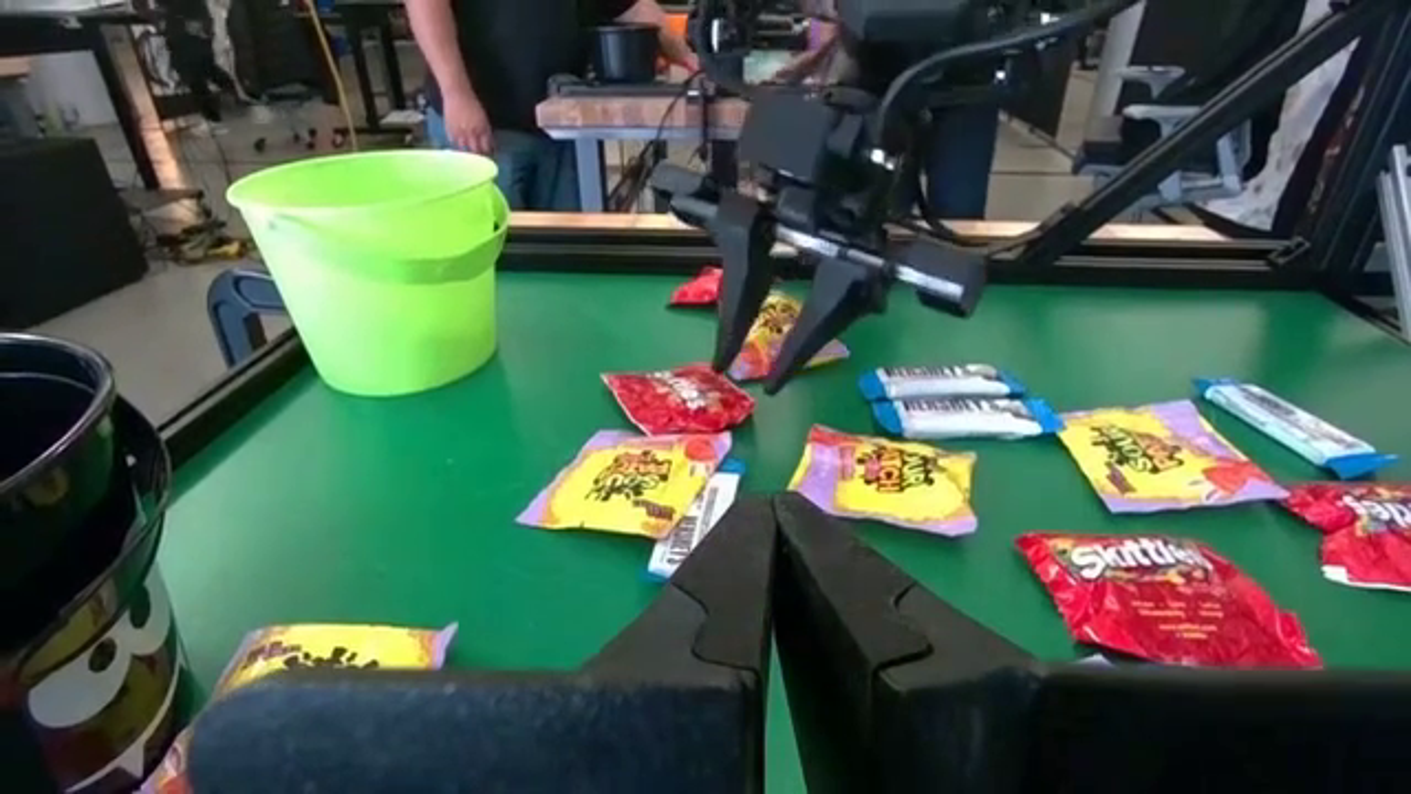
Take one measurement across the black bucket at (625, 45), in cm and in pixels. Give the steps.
Actual span ≈ 15.0 cm
Edges: (591, 54), (658, 54)
Span in the image = 658 − 591 = 67 px
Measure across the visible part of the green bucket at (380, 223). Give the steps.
Actual span ≈ 11.7 cm
Edges: (276, 284), (495, 262)
Span in the image = √((495 − 276)² + (284 − 262)²) = 220 px
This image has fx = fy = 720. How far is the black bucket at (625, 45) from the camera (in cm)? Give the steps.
Depth = focal length × actual span / span in the image = 720 × 15.0 / 67 = 161.2 cm
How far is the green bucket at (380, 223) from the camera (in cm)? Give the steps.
Depth = focal length × actual span / span in the image = 720 × 11.7 / 220 = 38.3 cm
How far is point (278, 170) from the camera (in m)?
0.43
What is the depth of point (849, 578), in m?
0.07
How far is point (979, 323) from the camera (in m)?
0.50
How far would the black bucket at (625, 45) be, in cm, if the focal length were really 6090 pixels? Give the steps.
Depth = focal length × actual span / span in the image = 6090 × 15.0 / 67 = 1363.4 cm
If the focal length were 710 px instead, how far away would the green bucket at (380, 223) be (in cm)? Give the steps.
Depth = focal length × actual span / span in the image = 710 × 11.7 / 220 = 37.8 cm
